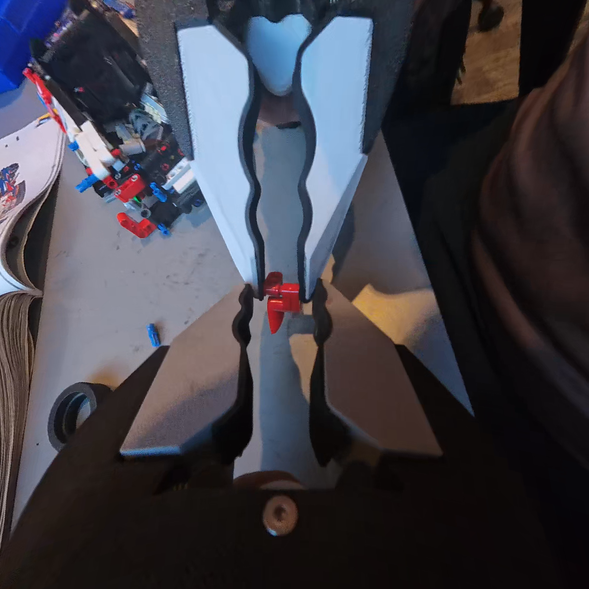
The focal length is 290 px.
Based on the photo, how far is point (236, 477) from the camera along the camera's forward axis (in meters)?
0.14

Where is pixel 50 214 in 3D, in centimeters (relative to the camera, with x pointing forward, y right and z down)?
(28.4, -24.1, -7.8)

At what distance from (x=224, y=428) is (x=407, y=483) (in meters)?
0.04

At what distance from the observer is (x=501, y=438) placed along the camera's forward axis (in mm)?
199

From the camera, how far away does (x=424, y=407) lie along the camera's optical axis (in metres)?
0.07

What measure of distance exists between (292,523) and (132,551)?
2.5 cm

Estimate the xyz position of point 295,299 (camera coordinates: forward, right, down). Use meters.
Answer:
(0.139, 0.000, 0.003)

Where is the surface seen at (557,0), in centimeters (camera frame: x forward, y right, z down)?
(28.3, 23.0, -25.7)

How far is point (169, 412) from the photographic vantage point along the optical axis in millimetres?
69

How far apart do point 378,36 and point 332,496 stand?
136 millimetres

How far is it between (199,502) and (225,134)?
0.380ft

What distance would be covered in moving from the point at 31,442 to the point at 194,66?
25.3cm

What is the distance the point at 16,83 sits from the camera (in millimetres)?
416

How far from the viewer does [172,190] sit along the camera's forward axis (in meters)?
0.21

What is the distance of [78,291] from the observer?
0.23 m

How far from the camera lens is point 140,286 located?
212mm

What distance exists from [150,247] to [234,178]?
13.8cm

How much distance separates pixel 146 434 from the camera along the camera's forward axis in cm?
6.3
